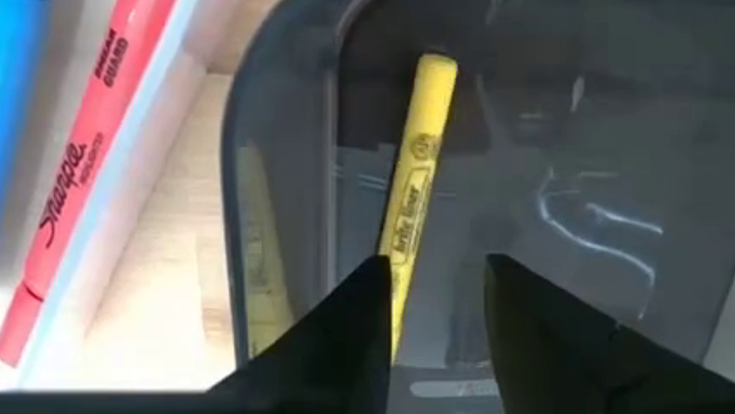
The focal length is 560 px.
Could you estimate how far the yellow marker at (413, 200) is from the camera?
A: 0.074 meters
B: 0.140 meters
C: 0.267 meters
Answer: B
Quick one: depth of the dark grey plastic bin at (734, 130)?
A: 0.643 meters
B: 0.305 meters
C: 1.356 meters
D: 0.145 meters
Answer: D
Estimate the distance between the camera and point (101, 278).
A: 0.166 meters
B: 0.108 meters
Answer: A
For this image, is the camera closer to point (229, 347) or not, when compared with point (489, 37)?
A: No
B: Yes
Answer: A
Would you say point (533, 236) sits under 0.07 meters away from the camera?
A: No
B: Yes
Answer: A
Compute the depth of point (564, 193) in camera coordinates.
A: 0.153 meters
B: 0.319 meters
Answer: A
Please compute the straight-line distance between the yellow marker at (413, 200) and the dark grey plastic bin at (734, 130).
A: 0.089 meters
B: 0.163 meters
C: 0.026 meters
D: 0.048 meters
Answer: A
